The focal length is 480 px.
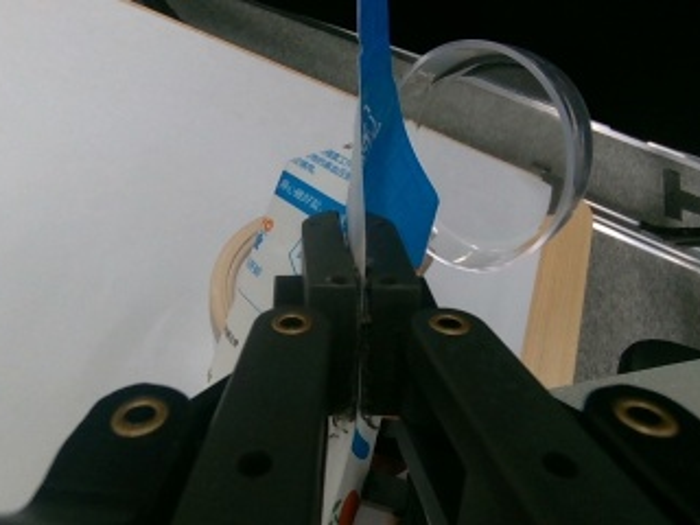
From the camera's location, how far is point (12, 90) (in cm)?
31.8

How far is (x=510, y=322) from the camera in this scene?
12.64 inches

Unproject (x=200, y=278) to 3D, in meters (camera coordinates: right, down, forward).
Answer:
(-0.091, 0.010, 0.283)

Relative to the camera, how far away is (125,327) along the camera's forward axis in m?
0.258

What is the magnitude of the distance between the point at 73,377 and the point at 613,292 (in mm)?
1225

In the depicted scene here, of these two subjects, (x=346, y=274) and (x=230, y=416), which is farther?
(x=346, y=274)

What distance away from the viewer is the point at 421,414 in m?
0.079

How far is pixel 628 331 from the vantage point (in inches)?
44.86

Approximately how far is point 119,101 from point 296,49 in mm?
1126

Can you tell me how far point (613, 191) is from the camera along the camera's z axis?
53.04 inches

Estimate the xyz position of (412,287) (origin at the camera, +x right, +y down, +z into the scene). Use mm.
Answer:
(11, 5, 86)

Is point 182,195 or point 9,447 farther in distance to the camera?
point 182,195

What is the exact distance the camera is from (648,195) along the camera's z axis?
1.371 meters

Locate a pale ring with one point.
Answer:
(232, 281)

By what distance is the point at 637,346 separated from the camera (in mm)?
381

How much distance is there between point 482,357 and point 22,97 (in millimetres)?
376

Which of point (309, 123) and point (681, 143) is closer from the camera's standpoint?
point (309, 123)
